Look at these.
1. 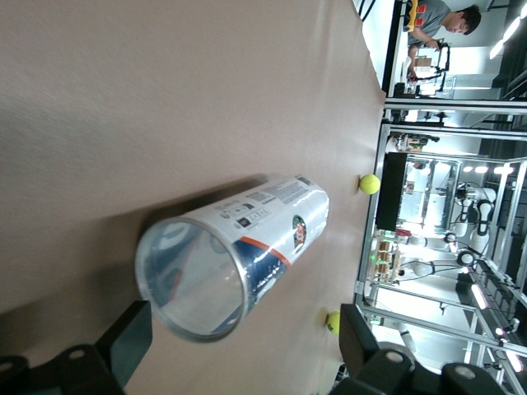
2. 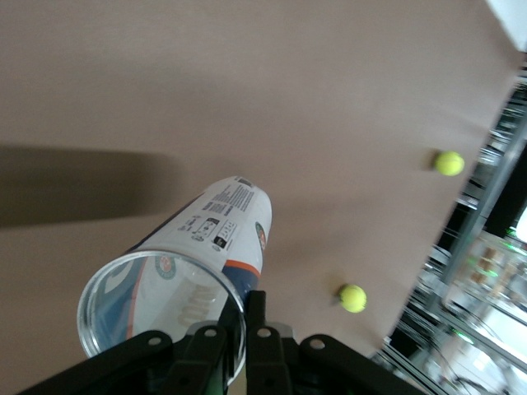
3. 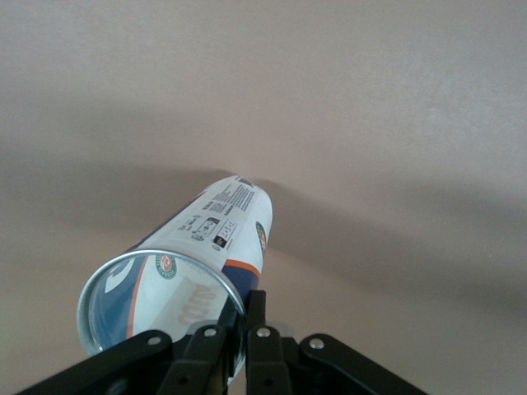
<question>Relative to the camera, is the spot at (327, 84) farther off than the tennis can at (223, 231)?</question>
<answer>Yes.</answer>
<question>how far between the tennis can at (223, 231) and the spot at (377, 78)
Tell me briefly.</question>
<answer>About 24.3 cm apart.</answer>
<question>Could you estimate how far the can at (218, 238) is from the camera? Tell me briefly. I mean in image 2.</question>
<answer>Somewhere near 16.5 cm.</answer>
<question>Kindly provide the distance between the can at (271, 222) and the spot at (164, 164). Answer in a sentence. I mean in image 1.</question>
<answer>It's about 8.1 cm.</answer>
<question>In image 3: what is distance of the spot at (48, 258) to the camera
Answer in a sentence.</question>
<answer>I'd say 39.0 cm.</answer>
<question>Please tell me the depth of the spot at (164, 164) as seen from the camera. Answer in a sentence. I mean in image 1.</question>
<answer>The spot at (164, 164) sits about 20.7 cm away.</answer>
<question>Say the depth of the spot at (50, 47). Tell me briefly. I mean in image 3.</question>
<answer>Approximately 32.2 cm.</answer>
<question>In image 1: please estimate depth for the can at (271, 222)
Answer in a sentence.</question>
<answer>The camera is 22.2 cm from the can at (271, 222).</answer>
